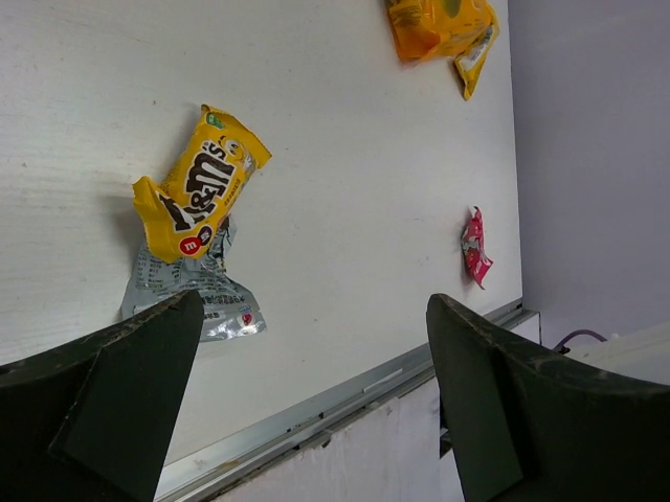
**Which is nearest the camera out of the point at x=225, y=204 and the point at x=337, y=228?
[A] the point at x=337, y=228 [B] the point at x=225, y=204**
[B]

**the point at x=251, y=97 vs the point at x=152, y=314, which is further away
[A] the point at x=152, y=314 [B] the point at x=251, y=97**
[B]

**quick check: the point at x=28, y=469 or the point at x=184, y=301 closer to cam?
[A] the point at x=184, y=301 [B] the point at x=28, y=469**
[B]

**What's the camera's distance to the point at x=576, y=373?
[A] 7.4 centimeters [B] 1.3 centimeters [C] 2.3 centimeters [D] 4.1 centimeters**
[A]

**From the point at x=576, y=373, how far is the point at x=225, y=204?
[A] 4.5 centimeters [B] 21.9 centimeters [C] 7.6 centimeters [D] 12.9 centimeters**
[B]

